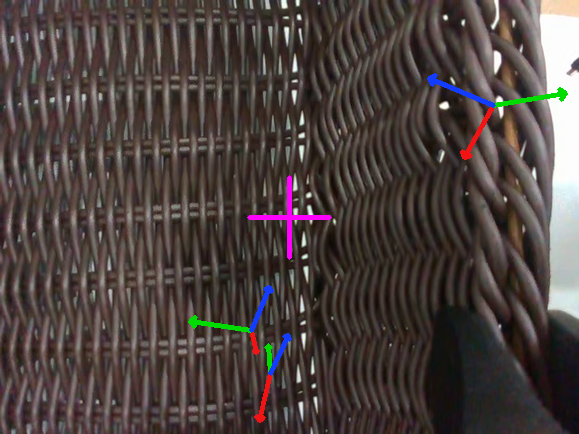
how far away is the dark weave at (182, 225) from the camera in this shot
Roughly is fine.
Its depth is about 9 inches.

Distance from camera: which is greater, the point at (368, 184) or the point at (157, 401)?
I think the point at (157, 401).

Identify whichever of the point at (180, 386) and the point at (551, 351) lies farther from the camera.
Looks like the point at (180, 386).

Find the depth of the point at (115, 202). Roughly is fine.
Close to 9 inches.

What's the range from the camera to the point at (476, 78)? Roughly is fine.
Close to 5 inches.

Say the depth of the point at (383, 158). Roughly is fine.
About 7 inches from the camera.

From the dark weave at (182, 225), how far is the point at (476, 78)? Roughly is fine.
About 6 inches.

